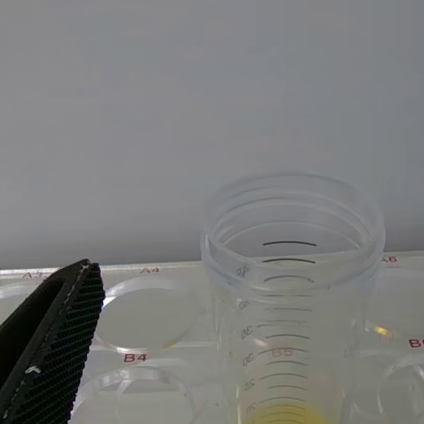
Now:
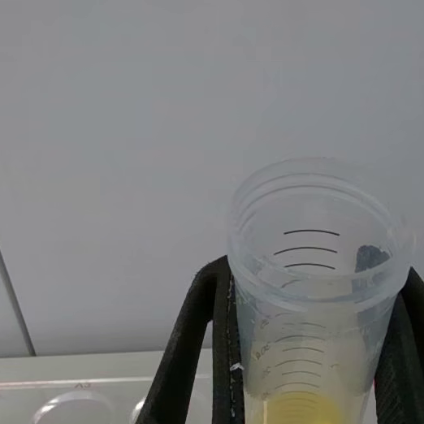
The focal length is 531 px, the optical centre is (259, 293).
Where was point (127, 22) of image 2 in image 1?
out of view
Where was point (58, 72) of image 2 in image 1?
out of view
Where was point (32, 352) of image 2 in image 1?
out of view
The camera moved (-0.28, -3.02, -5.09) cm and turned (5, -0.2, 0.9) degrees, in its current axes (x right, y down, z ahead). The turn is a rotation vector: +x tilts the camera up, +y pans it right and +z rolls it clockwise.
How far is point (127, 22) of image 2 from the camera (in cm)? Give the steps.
Same point in image 1: out of view, so can't triangulate
Estimated depth ≈ 24.1 cm
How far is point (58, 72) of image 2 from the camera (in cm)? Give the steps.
Same point in image 1: out of view, so can't triangulate
Estimated depth ≈ 25.1 cm
